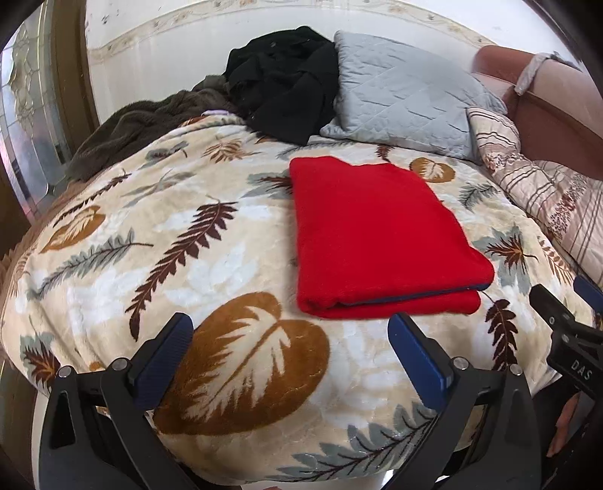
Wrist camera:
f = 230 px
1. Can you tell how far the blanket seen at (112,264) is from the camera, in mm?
The blanket seen at (112,264) sits about 226 mm away.
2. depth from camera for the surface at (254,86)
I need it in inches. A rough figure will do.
I'd estimate 21 in.
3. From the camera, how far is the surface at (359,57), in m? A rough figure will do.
The camera is 0.45 m from the surface at (359,57).
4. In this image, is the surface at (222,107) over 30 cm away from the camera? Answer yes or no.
Yes
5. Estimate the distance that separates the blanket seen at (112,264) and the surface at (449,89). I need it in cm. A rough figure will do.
Around 89 cm.
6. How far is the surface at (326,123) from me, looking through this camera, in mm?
Roughly 556 mm from the viewpoint.
